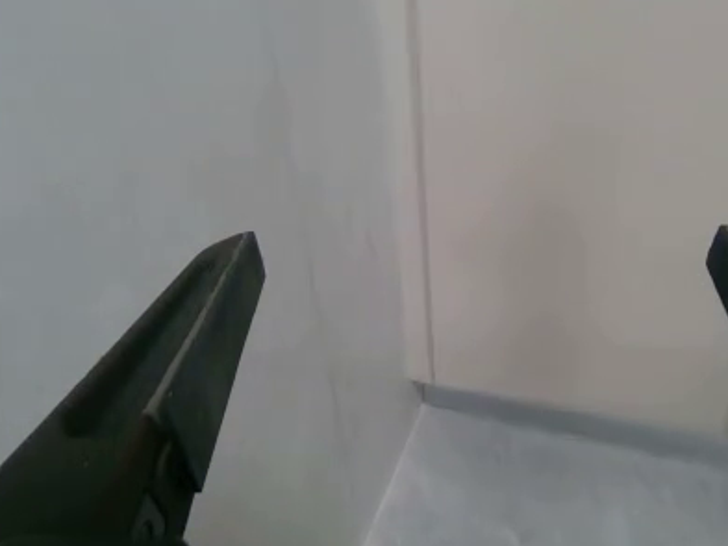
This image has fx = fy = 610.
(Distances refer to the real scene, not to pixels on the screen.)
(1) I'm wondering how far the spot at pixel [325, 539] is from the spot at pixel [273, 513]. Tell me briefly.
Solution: About 128 millimetres apart.
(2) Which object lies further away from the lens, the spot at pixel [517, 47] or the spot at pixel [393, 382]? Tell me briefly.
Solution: the spot at pixel [393, 382]
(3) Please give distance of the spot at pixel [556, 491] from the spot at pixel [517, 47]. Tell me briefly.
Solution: Estimated: 592 millimetres.
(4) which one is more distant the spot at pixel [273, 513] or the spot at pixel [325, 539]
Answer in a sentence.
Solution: The spot at pixel [325, 539] is the more distant one.
